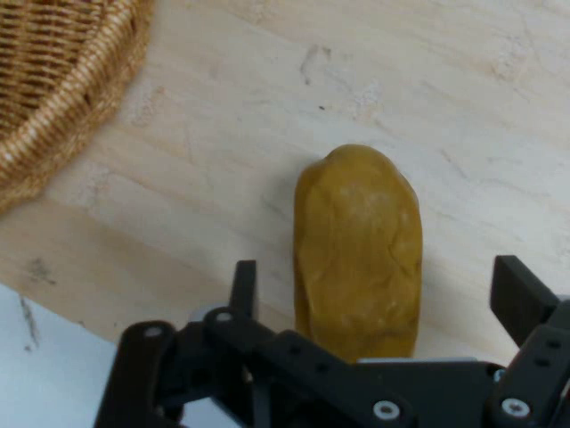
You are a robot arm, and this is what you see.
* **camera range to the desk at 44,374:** 25 cm.
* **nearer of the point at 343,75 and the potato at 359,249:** The potato at 359,249.
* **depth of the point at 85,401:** 25 cm.
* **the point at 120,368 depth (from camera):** 11 cm.
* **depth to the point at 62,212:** 25 cm.
